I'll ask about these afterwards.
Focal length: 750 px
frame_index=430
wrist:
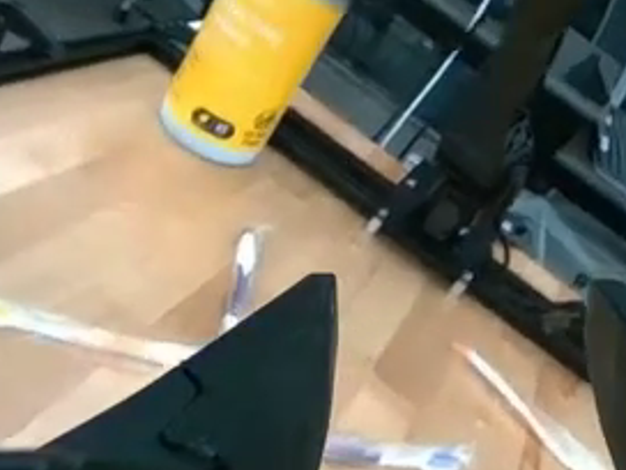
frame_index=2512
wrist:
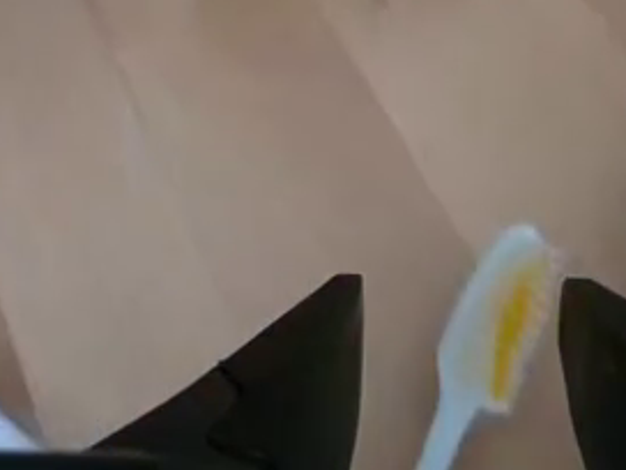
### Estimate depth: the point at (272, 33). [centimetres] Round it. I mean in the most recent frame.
about 16 centimetres

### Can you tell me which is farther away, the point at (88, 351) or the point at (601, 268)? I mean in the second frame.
the point at (88, 351)

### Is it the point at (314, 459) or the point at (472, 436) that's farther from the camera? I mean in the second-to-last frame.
the point at (472, 436)

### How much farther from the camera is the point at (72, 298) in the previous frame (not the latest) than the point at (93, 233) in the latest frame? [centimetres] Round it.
34 centimetres

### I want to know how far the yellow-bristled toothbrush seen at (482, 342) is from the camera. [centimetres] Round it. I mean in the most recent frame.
about 13 centimetres

